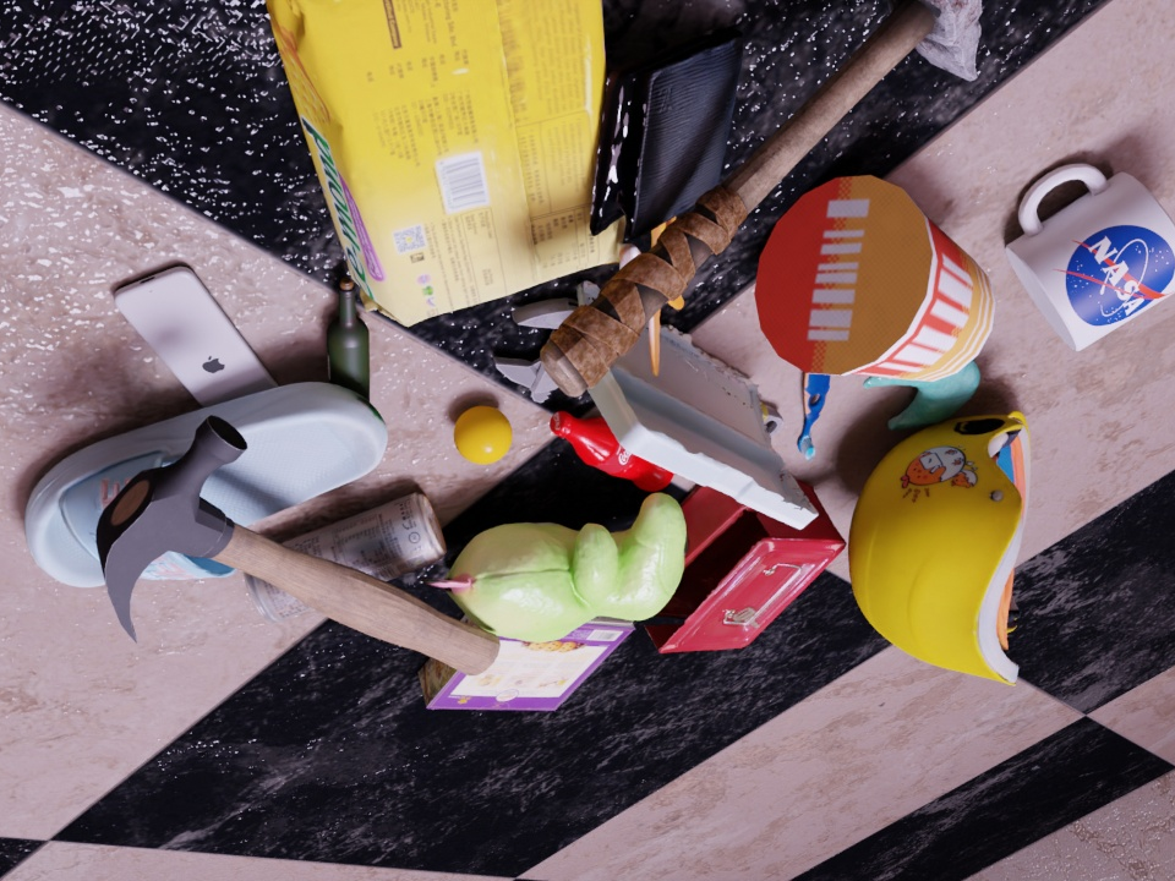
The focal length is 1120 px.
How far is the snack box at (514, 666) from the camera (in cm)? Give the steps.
Edges: (419, 677), (633, 632)
True size ≈ 19.7 cm
Size in pixels = √((633 - 419)² + (677 - 632)²) = 219 px
Distance from the camera = focal length · true size / size in pixels = 1120 · 19.7 / 219 = 100.7 cm
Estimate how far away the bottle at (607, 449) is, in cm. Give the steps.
Edges: (556, 411), (657, 491)
True size ≈ 9.4 cm
Size in pixels = √((657 - 556)² + (491 - 411)²) = 129 px
Distance from the camera = focal length · true size / size in pixels = 1120 · 9.4 / 129 = 81.6 cm
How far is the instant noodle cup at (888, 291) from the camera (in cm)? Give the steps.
Edges: (755, 283), (990, 283)
True size ≈ 15.4 cm
Size in pixels = 990 - 755 = 235 px
Distance from the camera = focal length · true size / size in pixels = 1120 · 15.4 / 235 = 73.4 cm
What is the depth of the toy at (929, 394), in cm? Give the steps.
Edges: (864, 387), (979, 369)
True size ≈ 9.3 cm
Size in pixels = √((979 - 864)² + (387 - 369)²) = 116 px
Distance from the camera = focal length · true size / size in pixels = 1120 · 9.3 / 116 = 89.8 cm
